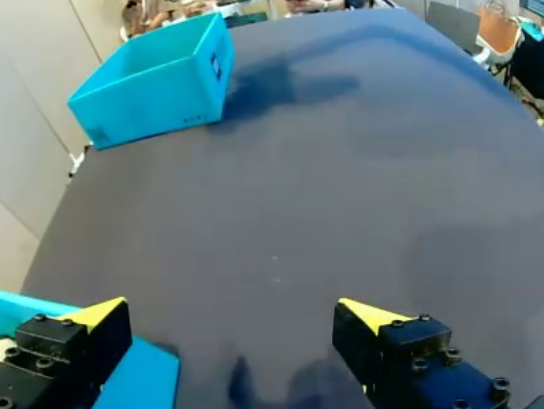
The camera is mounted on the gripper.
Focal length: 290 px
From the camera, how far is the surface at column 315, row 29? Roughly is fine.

0.78 metres

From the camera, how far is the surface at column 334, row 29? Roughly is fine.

0.75 metres

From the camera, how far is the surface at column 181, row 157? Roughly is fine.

0.47 metres

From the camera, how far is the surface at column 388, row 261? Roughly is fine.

0.29 metres

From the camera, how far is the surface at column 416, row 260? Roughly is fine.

0.29 metres

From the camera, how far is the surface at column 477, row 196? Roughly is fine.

0.32 metres

